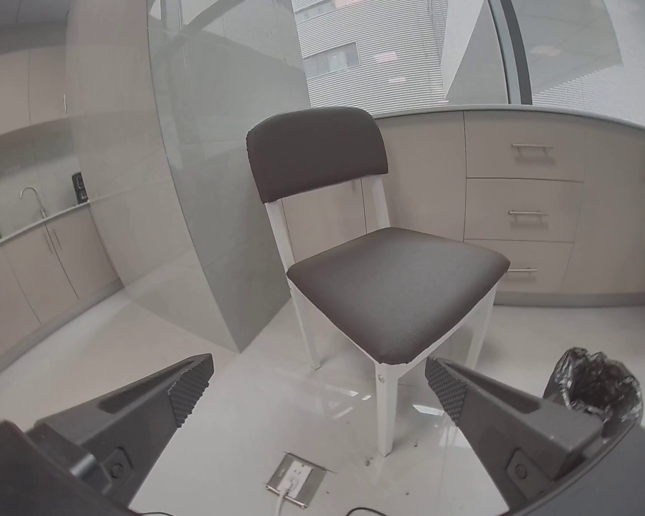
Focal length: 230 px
How far is it from pixel 427,71 over to pixel 319,455 (centimetres)?
163.4
Judging by depth only, is pixel 427,183 nearer to the viewer than pixel 163,101? (yes/no)
no
how far away is pixel 319,455 from the camera in this shot
I need it in centimetres.
49.0
I need the depth offset of pixel 430,80 relative to pixel 296,153, please. I need it in centimetres.
43.7
